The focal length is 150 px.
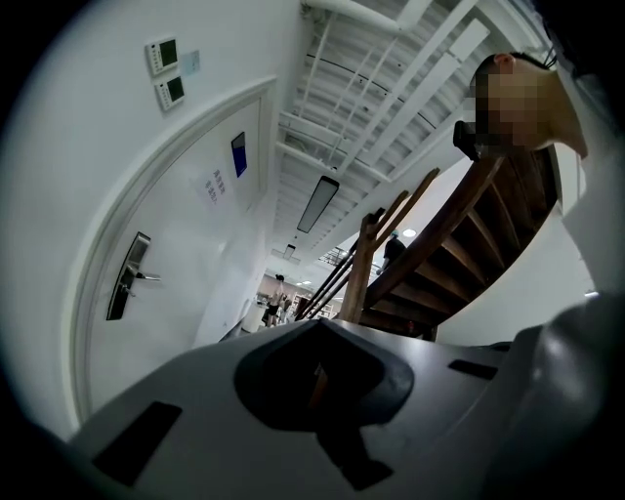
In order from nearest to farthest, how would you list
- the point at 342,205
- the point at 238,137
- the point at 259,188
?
the point at 238,137
the point at 259,188
the point at 342,205

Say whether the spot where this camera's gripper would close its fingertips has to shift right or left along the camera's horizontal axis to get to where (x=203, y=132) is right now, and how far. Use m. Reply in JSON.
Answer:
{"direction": "left", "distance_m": 0.444}

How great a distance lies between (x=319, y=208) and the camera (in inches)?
68.29

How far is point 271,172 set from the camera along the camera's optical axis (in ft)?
4.857

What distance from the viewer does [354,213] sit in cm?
196.1

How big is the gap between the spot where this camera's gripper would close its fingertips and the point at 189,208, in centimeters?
77.7

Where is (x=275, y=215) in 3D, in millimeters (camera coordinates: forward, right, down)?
(2873, -774, -670)

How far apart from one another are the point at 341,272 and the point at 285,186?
1.459m

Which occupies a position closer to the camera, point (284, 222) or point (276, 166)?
point (276, 166)

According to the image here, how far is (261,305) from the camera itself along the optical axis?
3.524 metres

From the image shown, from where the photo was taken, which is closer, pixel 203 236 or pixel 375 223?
pixel 203 236

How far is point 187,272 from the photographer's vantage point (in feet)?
2.292

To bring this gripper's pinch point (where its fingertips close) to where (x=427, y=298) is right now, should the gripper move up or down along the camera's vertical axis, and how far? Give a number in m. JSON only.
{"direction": "down", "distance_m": 0.456}

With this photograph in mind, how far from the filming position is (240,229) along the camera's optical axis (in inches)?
52.75

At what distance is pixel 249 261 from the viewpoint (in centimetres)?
226.8

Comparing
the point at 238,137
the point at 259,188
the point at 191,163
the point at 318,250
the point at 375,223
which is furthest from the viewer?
the point at 318,250

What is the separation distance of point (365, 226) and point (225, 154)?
4.888ft

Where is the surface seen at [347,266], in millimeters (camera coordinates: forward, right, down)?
(1824, 411, 221)

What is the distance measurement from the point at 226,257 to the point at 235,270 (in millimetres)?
538

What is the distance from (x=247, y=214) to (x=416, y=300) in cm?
183.6

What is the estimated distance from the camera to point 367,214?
1715mm

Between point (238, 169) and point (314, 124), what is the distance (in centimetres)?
66.2

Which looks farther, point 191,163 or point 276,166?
point 276,166

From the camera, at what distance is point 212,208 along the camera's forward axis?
29.22 inches

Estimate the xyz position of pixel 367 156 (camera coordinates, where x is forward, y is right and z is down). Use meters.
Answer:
(1.050, 0.432, -0.748)

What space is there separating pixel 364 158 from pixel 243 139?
915 mm

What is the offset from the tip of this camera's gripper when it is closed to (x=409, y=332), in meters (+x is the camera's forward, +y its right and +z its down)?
(1.163, 0.991, 0.830)
